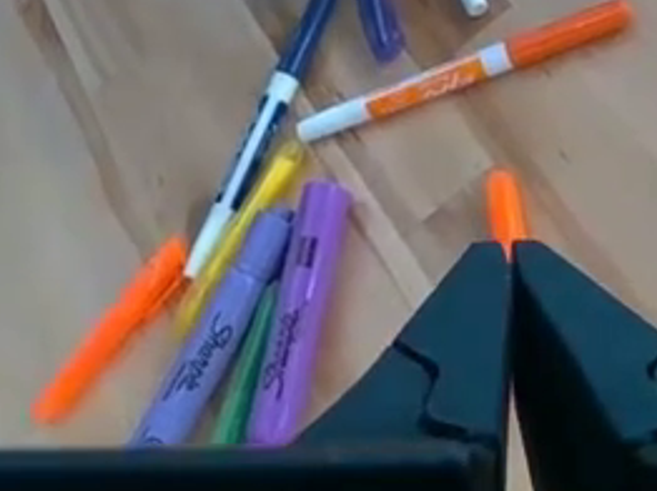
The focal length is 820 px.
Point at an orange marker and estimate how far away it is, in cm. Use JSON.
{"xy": [151, 291], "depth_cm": 31.8}
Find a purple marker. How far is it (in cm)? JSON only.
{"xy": [206, 354], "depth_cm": 29.1}
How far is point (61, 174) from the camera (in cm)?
37.2
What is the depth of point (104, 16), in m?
0.405
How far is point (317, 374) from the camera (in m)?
0.288
